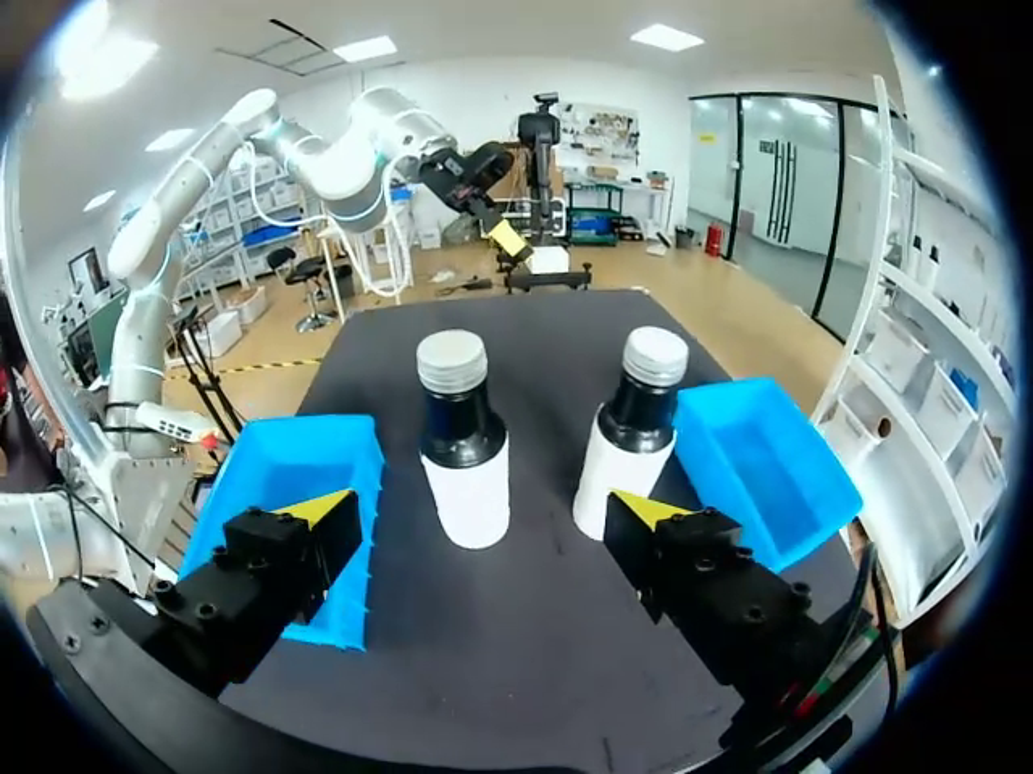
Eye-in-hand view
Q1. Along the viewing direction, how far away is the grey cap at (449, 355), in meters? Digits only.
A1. 0.183

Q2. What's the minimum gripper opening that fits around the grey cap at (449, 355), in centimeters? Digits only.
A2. 3.7

